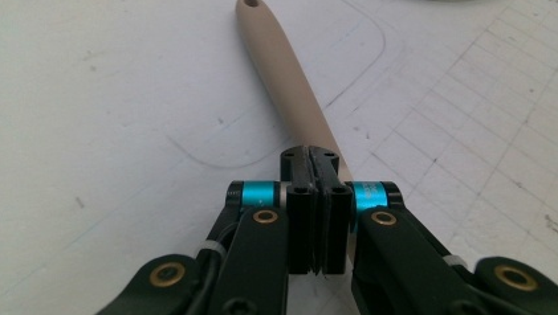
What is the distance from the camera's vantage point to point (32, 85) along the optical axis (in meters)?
0.133

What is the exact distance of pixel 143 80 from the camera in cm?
14.1

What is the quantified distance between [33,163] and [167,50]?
8.0cm

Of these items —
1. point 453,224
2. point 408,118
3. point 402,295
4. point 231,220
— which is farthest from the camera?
point 408,118

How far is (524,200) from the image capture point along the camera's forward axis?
5.16 inches

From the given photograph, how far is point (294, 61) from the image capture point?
13.4 centimetres

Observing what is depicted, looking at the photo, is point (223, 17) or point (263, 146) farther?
point (223, 17)

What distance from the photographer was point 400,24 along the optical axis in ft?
0.598

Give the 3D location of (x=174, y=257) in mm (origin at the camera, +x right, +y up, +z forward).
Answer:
(-22, -21, 61)

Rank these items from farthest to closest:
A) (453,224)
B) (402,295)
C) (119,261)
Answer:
(453,224), (119,261), (402,295)

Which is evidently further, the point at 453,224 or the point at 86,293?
the point at 453,224

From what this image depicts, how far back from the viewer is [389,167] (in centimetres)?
13.2

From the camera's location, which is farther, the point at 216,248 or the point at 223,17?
the point at 223,17

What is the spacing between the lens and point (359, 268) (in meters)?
0.074

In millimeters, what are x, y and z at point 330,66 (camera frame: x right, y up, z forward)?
(28, 50, 158)

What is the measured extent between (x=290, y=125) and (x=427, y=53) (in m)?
0.113

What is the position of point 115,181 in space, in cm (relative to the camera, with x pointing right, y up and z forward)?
(-6.6, -1.0, 11.5)

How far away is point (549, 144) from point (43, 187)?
23.6 centimetres

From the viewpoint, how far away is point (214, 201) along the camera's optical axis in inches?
4.56

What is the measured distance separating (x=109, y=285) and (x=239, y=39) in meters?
0.133

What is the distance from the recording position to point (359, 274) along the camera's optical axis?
0.074 meters

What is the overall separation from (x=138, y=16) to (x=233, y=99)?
81mm

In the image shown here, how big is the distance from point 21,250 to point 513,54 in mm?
270
